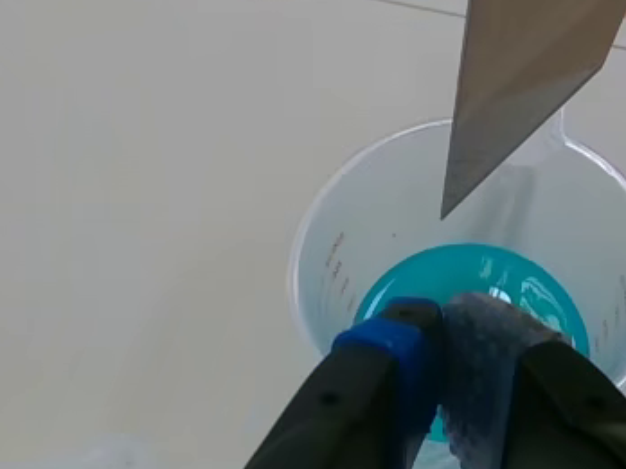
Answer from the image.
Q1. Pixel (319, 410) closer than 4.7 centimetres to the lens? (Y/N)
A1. N

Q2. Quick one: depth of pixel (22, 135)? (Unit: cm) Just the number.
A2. 34.2

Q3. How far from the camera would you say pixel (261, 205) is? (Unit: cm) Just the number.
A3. 30.1

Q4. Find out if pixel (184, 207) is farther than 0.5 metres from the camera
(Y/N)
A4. N

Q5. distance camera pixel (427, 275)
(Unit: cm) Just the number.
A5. 24.4

